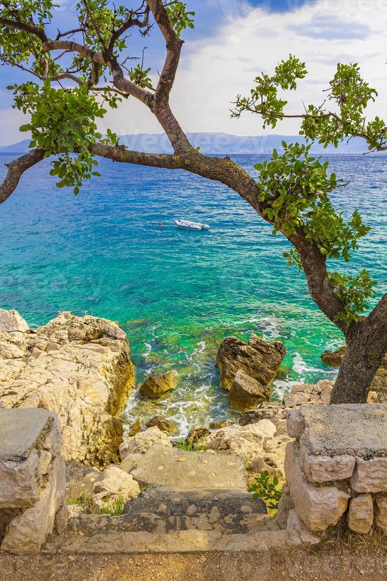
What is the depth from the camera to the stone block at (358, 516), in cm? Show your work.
Edge pixels: (360, 494), (360, 534)
Physical size across the line of sight ≈ 36.6 cm
Size in pixels = 534 - 494 = 40 px
Focal length ≈ 370 px
Distance from the camera = focal length × physical size / size in pixels = 370 × 36.6 / 40 = 338.6 cm
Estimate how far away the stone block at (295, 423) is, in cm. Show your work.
Edge pixels: (295, 409), (296, 438)
Physical size across the line of sight ≈ 30.7 cm
Size in pixels = √((296 - 295)² + (438 - 409)²) = 29 px
Distance from the camera = focal length × physical size / size in pixels = 370 × 30.7 / 29 = 391.7 cm
